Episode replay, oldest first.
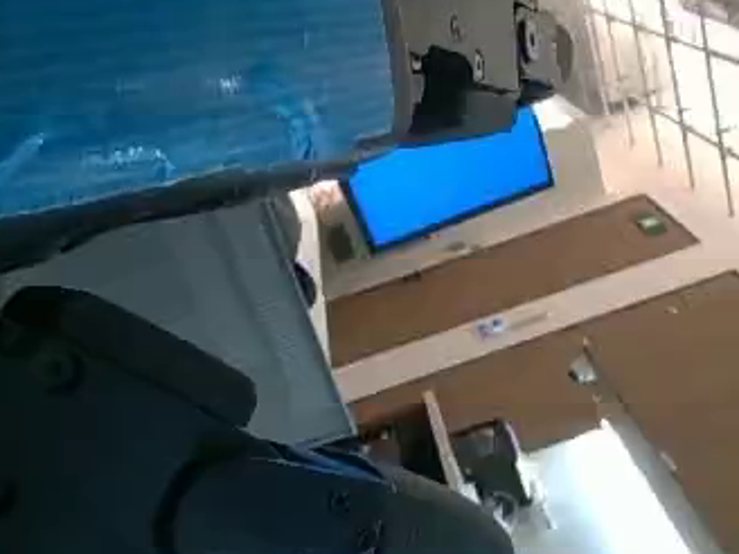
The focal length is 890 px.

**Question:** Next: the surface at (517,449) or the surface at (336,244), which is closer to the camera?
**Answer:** the surface at (517,449)

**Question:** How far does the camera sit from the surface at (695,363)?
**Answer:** 11.8 feet

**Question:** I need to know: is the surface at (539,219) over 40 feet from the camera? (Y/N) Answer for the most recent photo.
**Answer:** N

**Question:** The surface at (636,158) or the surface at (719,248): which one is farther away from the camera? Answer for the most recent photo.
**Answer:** the surface at (636,158)

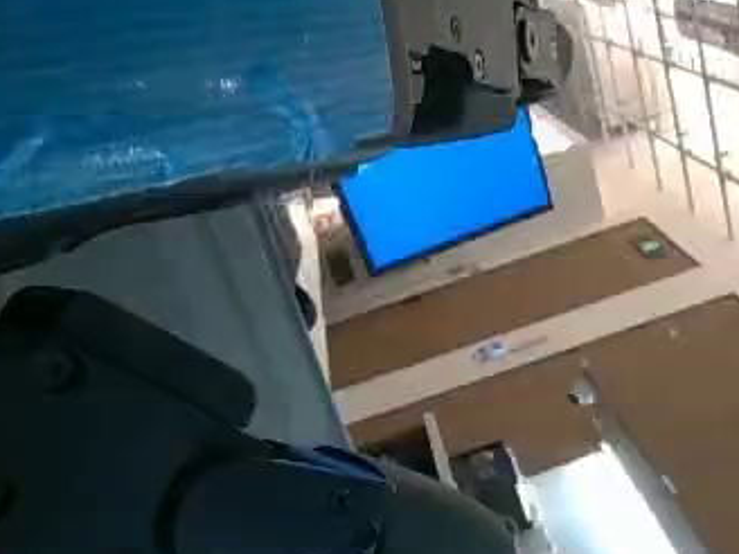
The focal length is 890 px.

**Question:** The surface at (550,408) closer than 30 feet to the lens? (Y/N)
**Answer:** Y

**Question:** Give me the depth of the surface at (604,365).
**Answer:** 12.8 feet

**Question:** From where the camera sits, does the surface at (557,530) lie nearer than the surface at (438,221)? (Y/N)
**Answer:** N

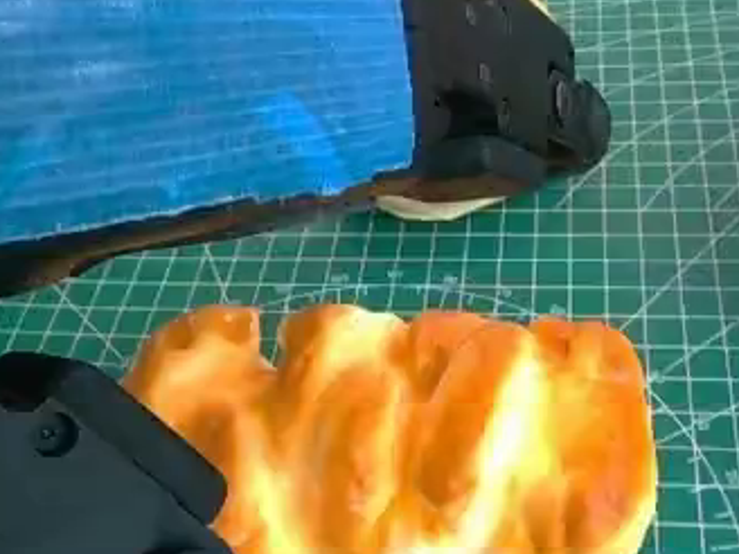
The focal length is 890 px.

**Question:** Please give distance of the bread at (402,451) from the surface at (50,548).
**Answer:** 0.3 feet

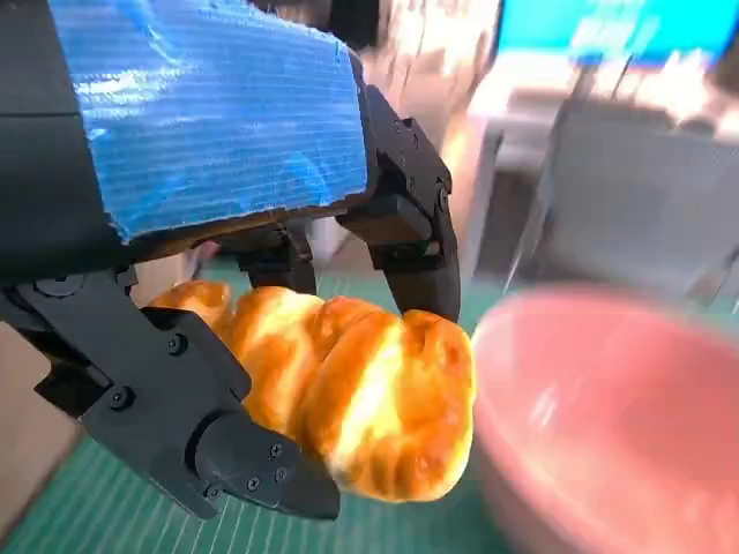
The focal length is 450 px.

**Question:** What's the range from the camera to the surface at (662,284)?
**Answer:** 3.5 feet

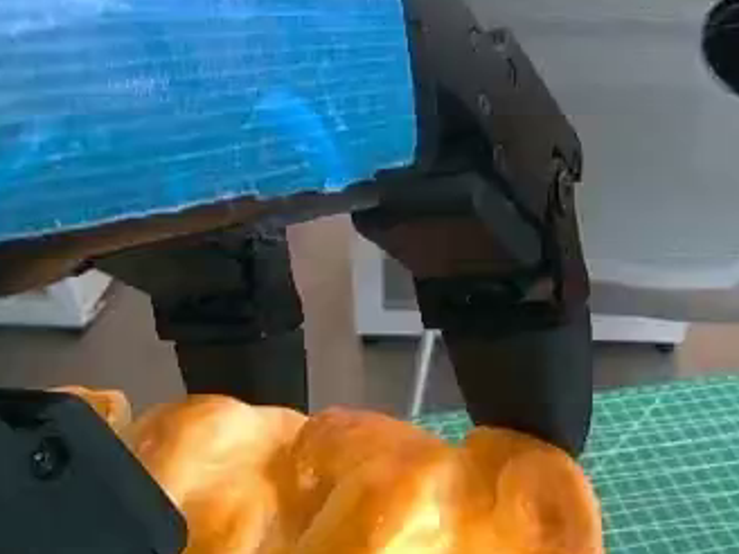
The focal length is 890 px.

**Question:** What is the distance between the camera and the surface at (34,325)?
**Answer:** 6.3 feet

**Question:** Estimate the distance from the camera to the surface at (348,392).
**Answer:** 5.5 feet

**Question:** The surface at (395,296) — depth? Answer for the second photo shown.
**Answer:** 17.5 feet

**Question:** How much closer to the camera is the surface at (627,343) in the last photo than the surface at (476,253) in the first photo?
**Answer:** 11.8 feet

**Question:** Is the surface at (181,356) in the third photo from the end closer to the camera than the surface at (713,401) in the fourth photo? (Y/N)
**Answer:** Y

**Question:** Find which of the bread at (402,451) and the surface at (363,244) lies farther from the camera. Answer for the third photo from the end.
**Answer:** the surface at (363,244)

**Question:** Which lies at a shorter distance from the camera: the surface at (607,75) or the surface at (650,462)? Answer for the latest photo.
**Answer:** the surface at (650,462)

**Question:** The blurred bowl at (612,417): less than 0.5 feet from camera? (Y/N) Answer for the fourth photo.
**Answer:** N

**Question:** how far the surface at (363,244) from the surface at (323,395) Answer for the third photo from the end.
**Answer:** 0.3 feet

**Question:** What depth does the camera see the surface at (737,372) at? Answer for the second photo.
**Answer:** 11.7 feet

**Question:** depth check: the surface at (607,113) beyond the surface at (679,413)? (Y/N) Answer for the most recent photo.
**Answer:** Y

